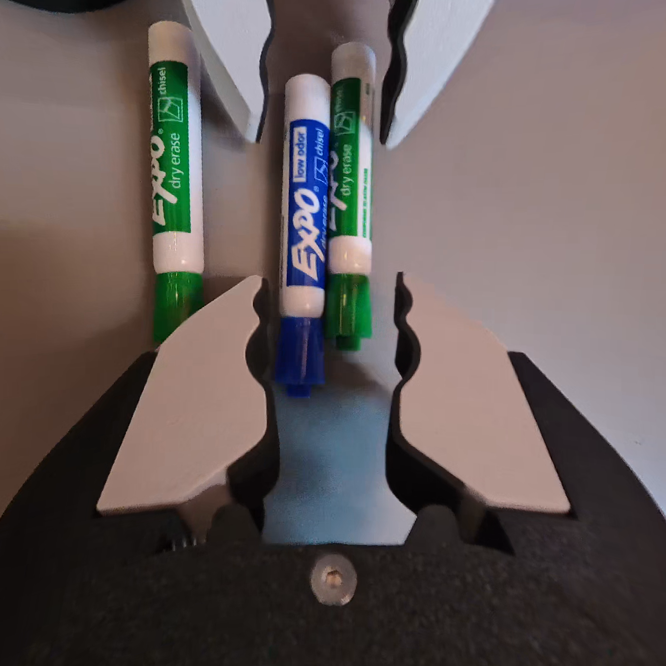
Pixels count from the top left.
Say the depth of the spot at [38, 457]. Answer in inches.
approximately 5.4 inches
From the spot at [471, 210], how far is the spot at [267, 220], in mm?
approximately 89 millimetres
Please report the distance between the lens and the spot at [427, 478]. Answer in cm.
approximately 7.0 centimetres
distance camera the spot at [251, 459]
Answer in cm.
approximately 7.1 centimetres
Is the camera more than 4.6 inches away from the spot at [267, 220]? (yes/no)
yes
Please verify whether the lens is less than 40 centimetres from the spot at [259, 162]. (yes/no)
yes
